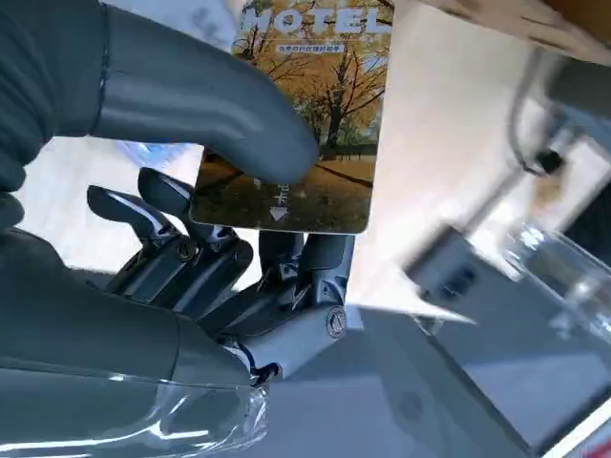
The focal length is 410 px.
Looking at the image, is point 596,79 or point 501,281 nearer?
point 596,79

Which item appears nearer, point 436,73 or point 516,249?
point 436,73

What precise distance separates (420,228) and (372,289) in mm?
83

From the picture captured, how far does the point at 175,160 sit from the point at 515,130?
31.2 centimetres

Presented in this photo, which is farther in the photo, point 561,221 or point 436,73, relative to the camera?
point 561,221

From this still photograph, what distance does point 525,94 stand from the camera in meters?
0.37

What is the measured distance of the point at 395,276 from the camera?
446 mm

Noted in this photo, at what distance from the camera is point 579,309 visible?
435mm

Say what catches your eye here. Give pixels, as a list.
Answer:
- hotel card (313, 114)

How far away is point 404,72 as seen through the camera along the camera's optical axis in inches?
11.55

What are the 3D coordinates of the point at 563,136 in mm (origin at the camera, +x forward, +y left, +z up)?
(410, -258, 92)

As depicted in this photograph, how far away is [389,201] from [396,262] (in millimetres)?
89

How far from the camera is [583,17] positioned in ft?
0.59

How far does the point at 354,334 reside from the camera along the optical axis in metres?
1.68

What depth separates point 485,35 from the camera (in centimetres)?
30.8

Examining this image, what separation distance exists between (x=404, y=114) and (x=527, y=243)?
0.902ft

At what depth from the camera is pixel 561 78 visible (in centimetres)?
35.0

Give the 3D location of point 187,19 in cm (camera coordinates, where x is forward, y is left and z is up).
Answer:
(19.6, 5.6, 9.9)
